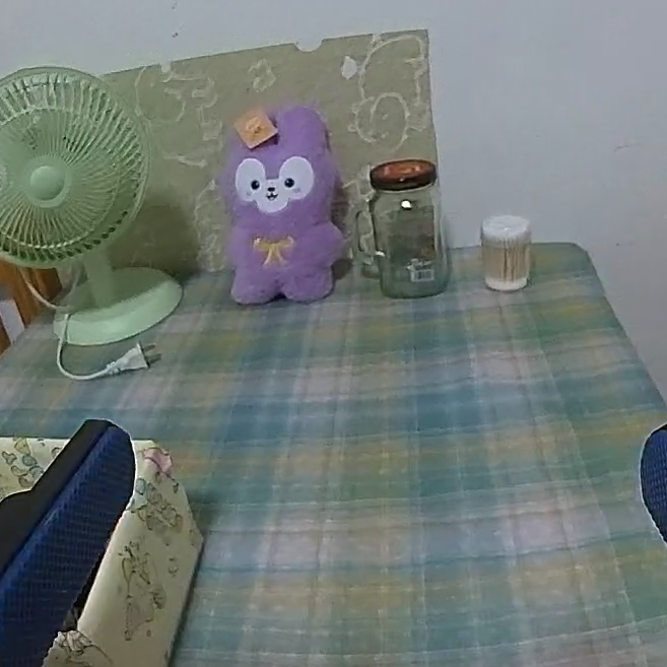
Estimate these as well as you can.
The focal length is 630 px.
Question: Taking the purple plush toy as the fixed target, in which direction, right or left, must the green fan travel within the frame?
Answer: Right.

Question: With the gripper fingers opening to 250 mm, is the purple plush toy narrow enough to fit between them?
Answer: Yep.

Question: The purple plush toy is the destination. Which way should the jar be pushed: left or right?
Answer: Left.

